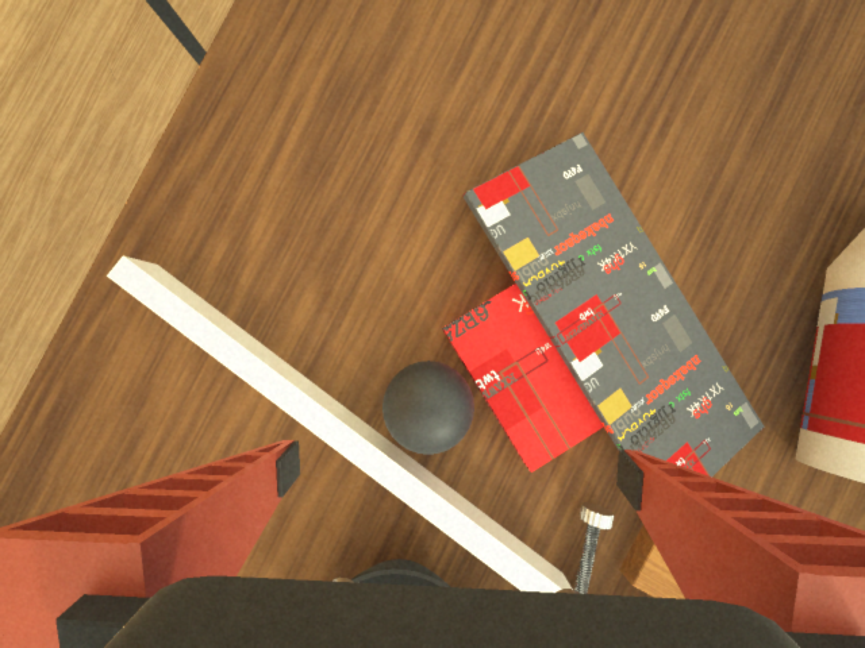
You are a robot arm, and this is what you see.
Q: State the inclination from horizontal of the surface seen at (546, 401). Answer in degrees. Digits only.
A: 0
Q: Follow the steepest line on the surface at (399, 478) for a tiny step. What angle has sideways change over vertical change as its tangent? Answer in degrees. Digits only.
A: 89
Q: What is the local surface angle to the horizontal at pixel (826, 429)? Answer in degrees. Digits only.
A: 89
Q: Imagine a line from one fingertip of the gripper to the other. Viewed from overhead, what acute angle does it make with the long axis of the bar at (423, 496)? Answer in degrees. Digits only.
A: 37
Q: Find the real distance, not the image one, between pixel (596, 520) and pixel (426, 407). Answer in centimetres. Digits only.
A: 10
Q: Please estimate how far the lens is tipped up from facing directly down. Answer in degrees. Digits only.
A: 2
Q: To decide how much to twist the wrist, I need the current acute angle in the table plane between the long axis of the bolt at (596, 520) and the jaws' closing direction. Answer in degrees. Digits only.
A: 78
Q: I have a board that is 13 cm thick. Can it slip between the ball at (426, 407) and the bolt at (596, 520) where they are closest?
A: No.
